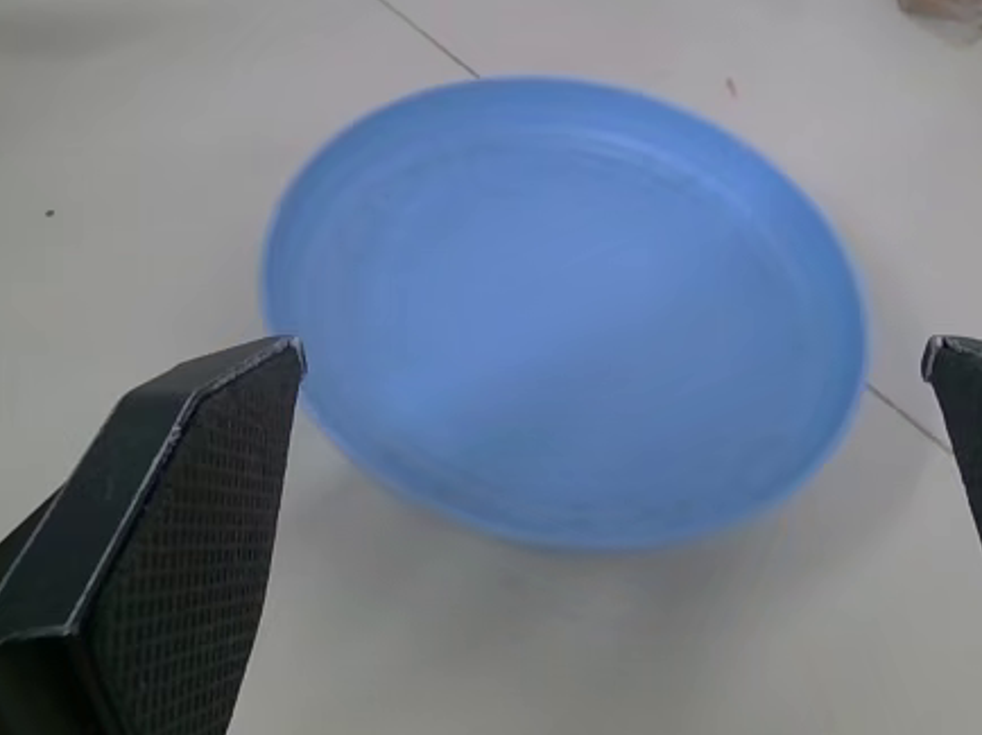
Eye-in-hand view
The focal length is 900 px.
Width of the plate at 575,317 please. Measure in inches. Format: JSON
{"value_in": 7.5}

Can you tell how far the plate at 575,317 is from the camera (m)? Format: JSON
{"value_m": 0.299}

